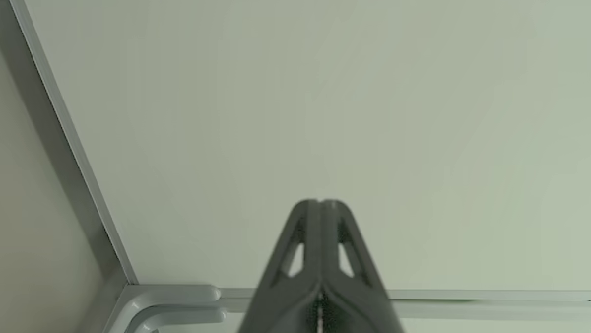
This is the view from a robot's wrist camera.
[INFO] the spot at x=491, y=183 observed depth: 69.4 cm
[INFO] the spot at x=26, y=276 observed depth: 67.3 cm
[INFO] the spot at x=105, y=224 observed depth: 82.4 cm
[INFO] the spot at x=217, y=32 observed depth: 61.6 cm
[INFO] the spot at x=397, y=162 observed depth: 69.9 cm
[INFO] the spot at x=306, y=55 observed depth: 62.1 cm
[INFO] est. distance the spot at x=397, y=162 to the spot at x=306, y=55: 20.3 cm
